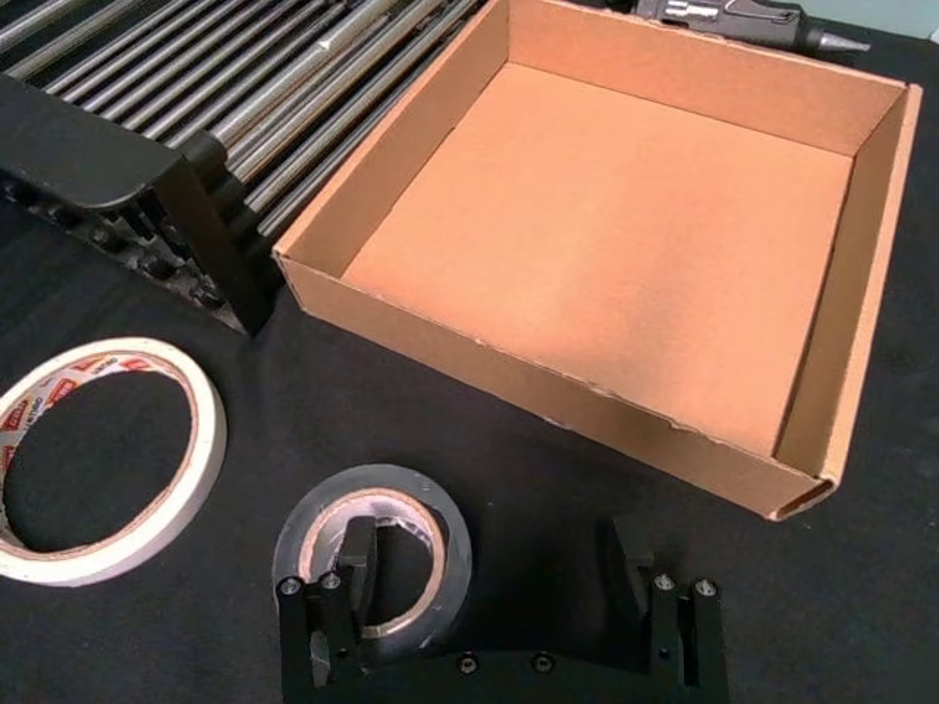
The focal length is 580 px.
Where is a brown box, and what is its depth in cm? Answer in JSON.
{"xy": [618, 220], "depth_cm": 26.5}
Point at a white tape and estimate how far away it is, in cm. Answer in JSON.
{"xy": [53, 380], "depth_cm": 22.6}
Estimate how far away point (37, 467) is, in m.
0.216
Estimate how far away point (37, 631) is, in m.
0.186
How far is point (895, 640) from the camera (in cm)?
17.5
